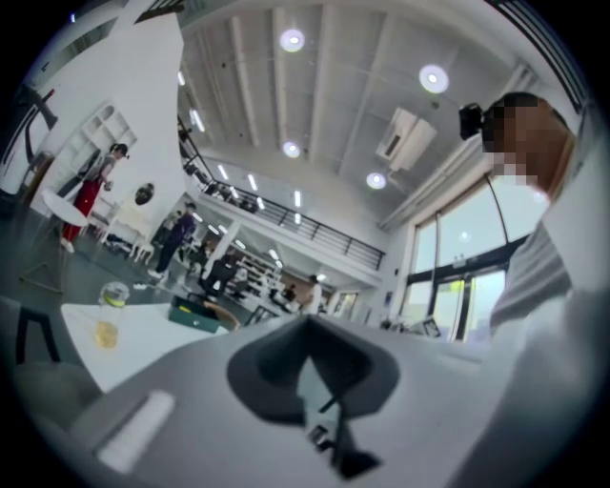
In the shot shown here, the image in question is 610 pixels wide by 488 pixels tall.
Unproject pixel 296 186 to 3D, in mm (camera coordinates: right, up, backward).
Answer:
(-311, 2226, -5246)

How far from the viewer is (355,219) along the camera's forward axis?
16.299 feet

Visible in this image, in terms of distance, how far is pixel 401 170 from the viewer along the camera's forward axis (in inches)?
144.89

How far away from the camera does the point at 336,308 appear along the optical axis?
7.241m

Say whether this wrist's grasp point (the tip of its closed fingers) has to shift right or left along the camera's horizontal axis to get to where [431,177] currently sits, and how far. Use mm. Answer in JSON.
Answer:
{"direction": "right", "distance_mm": 2963}

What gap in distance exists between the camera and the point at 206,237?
726.8 cm

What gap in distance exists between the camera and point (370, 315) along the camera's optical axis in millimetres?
3734

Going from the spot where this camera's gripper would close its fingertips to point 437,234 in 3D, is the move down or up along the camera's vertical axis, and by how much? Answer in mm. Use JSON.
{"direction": "up", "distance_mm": 282}

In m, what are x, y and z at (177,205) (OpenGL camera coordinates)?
(-4.846, 1.495, -4.315)

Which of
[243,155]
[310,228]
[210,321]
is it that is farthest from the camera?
[243,155]

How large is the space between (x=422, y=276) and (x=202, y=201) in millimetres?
7280

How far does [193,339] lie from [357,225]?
5.154 meters

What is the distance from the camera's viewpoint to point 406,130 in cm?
223.5

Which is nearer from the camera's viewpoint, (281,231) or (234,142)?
(281,231)

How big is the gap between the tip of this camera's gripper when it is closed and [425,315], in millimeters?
3394

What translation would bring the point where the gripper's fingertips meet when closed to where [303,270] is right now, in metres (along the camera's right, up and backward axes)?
(-0.083, -1.249, -7.061)

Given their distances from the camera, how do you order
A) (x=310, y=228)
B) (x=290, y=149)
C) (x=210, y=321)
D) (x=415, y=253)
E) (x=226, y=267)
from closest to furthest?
(x=210, y=321), (x=226, y=267), (x=415, y=253), (x=290, y=149), (x=310, y=228)

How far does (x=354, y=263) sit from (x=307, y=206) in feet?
13.616

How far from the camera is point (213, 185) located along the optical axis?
524.4 cm

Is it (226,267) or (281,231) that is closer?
(226,267)

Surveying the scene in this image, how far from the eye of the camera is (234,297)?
4.078 meters

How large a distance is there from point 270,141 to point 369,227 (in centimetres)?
546.1

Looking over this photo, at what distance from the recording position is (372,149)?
3.874 m

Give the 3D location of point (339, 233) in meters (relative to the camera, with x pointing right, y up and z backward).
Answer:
(1.166, 0.354, -4.730)

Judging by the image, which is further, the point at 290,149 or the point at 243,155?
the point at 243,155

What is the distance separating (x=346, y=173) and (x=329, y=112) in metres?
2.331

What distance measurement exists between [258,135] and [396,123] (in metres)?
5.407
